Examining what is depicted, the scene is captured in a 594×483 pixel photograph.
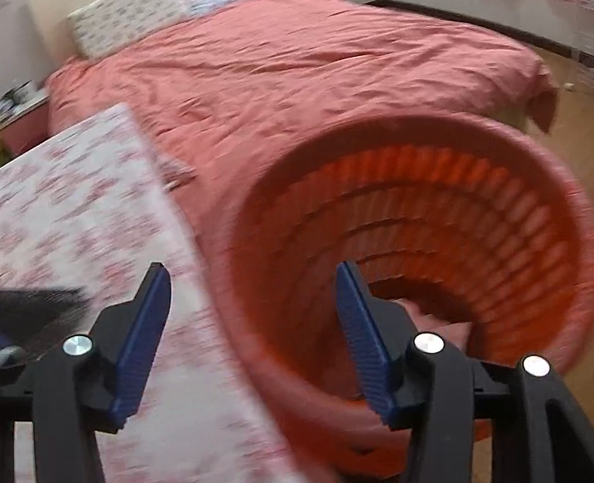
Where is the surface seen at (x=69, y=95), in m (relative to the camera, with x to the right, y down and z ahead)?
(-1.055, -0.654, 1.453)

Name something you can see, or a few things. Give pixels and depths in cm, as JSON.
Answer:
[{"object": "basket", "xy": [412, 222], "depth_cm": 40.0}]

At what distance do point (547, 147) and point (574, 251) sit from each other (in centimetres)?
139.0

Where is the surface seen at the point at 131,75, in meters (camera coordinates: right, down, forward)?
(-0.715, -0.708, 1.430)

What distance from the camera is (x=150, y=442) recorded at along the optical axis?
0.165m

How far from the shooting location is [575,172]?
3.765ft

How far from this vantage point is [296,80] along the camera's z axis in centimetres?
99.2

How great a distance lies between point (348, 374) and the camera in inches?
16.40

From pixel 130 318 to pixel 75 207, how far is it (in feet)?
0.959

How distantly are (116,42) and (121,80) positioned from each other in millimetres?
565

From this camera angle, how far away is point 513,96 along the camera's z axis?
0.869 meters

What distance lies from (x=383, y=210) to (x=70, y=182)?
1.114 ft

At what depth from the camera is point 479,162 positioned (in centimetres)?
31.2

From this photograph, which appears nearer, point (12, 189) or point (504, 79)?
point (12, 189)

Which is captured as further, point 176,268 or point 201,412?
point 176,268

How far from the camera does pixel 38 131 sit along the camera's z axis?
1.744 meters

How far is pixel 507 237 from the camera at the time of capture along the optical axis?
31.7cm

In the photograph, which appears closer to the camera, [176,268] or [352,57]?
[176,268]
